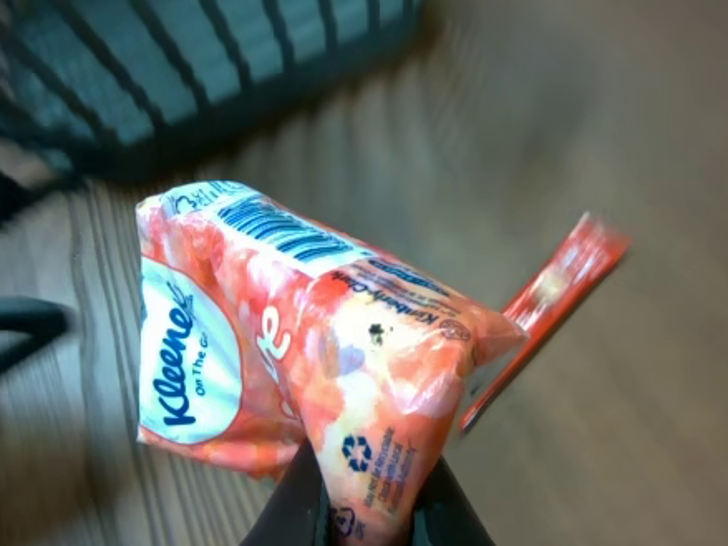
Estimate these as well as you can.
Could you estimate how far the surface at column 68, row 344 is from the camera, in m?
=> 0.391 meters
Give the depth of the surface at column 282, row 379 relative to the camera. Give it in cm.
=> 8.2 centimeters
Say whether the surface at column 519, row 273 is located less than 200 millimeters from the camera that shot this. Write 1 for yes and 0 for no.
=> 0
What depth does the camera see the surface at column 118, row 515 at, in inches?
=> 13.3 inches
